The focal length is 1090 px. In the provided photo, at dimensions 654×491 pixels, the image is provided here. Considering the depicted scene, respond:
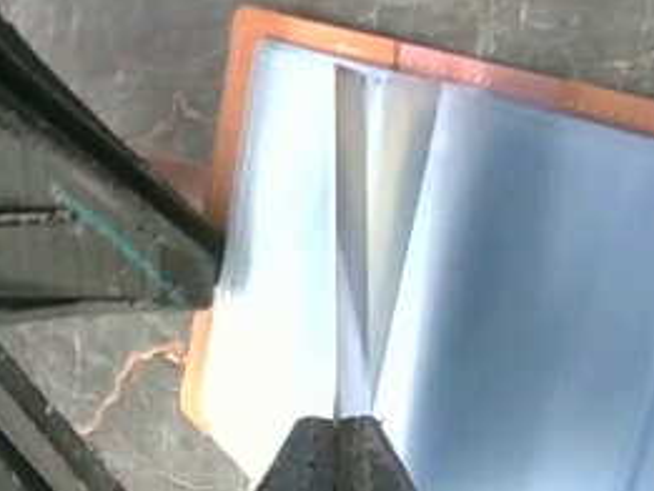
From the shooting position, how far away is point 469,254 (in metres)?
0.195

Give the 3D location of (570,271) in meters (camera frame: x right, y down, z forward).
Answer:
(0.041, 0.005, 0.180)

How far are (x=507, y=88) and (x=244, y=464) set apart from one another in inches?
4.32

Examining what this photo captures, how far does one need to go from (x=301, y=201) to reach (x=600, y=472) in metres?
0.092

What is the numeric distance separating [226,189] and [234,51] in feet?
0.106

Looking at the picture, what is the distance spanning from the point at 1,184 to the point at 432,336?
0.336ft

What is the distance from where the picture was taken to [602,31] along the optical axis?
0.184 meters

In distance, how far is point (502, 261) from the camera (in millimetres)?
189

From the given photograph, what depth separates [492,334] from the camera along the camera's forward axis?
0.625 feet

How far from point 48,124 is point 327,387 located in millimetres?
84

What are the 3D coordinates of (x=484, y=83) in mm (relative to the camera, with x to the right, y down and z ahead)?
(29, -30, 202)

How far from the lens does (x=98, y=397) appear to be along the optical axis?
32.3 cm

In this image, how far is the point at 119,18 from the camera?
1.039ft

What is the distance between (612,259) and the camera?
174 millimetres

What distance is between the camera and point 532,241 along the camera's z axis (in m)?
0.186

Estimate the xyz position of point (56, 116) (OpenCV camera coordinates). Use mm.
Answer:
(-61, -29, 248)

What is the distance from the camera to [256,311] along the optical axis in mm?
248

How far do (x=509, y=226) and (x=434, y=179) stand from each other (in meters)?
0.019
